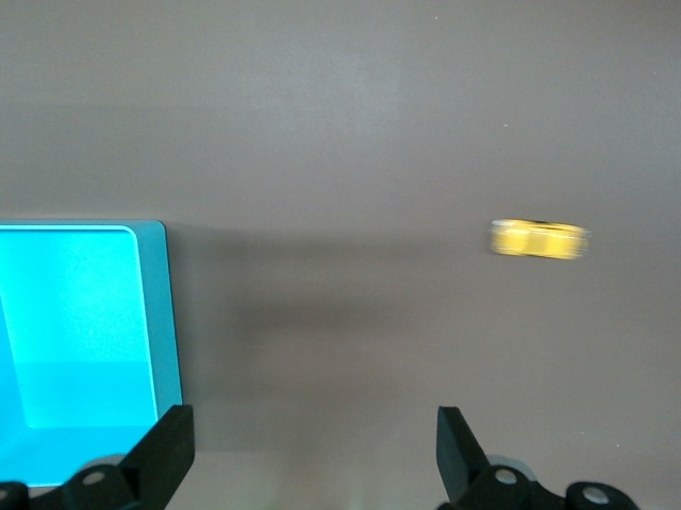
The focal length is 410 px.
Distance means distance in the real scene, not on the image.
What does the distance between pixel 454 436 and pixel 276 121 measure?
0.450 metres

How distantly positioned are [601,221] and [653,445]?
0.380 m

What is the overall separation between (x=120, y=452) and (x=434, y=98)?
60.7 cm

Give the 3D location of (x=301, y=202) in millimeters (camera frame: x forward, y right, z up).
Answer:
(525, -53, 73)

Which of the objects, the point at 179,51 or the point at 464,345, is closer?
the point at 179,51

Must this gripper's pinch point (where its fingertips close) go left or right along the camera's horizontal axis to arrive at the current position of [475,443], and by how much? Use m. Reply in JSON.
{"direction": "right", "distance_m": 0.050}

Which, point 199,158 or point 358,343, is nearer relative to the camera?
point 199,158

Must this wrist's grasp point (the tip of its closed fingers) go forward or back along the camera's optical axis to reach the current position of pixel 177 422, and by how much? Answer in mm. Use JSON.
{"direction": "back", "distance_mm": 29}

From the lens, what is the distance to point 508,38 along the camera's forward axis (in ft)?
1.592

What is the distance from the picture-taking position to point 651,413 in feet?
2.043

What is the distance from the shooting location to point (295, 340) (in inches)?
22.51

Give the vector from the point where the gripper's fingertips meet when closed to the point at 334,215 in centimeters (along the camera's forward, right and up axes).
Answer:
(36.6, -0.1, 11.9)

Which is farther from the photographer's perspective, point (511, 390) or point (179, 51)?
point (511, 390)

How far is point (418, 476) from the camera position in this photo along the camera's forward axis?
63.6 cm

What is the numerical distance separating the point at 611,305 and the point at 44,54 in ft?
2.590

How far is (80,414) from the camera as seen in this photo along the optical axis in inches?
23.05

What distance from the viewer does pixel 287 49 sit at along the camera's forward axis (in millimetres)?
480

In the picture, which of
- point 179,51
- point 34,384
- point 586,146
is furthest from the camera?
point 34,384

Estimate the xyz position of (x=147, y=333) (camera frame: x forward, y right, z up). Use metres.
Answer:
(0.458, -0.219, -0.082)

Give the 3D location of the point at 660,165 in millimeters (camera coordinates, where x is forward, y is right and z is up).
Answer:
(529, 410, 122)

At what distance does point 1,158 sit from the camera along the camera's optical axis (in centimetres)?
49.9

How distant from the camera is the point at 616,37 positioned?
1.605 ft

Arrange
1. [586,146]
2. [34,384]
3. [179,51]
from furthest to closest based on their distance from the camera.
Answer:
[34,384]
[586,146]
[179,51]

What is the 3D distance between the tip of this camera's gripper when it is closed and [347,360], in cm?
42.6

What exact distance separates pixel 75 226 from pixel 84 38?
0.222m

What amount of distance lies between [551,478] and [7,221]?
859 mm

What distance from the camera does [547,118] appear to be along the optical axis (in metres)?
0.510
